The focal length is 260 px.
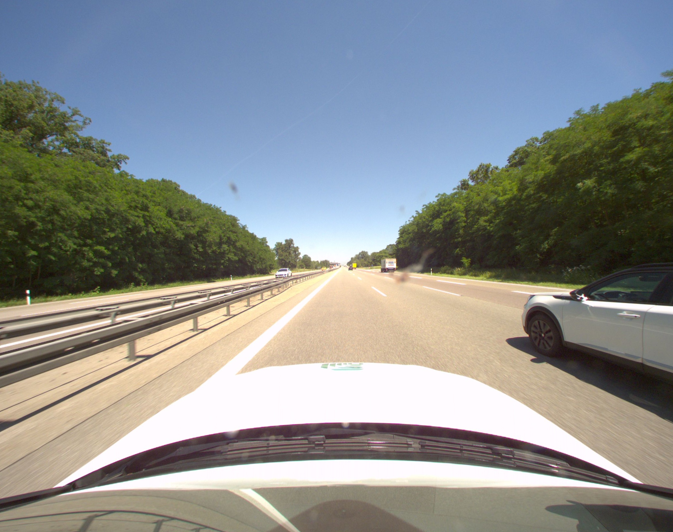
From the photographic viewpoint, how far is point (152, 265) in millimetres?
38501

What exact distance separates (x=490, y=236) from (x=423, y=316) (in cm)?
3750

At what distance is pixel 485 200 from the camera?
38009 mm

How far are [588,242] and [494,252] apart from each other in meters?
13.5

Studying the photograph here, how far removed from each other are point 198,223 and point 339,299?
40.8m

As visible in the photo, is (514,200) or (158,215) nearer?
(514,200)

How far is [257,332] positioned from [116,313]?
10.9ft

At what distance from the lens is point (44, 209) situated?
24.6 meters

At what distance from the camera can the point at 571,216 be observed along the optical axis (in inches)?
893

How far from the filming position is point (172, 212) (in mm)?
39514

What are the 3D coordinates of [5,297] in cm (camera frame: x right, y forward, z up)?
(-2862, 2284, -267)

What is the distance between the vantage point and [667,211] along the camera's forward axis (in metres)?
17.0

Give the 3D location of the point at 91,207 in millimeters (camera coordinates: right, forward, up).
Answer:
(-24095, 25862, 5679)

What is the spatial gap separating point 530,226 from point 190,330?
31.4 m

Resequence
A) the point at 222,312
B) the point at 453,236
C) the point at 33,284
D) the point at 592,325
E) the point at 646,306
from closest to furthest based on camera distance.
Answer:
1. the point at 646,306
2. the point at 592,325
3. the point at 222,312
4. the point at 33,284
5. the point at 453,236

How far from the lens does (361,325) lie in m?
6.80

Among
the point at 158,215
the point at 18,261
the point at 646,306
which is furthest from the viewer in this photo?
the point at 158,215

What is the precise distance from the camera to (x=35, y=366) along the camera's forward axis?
108 inches

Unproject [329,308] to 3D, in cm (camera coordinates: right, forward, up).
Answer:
(-26, 944, -154)

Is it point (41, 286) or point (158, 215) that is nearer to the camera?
point (41, 286)

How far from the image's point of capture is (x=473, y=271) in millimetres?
35893

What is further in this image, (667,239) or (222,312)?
(667,239)

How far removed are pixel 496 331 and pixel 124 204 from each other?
1481 inches
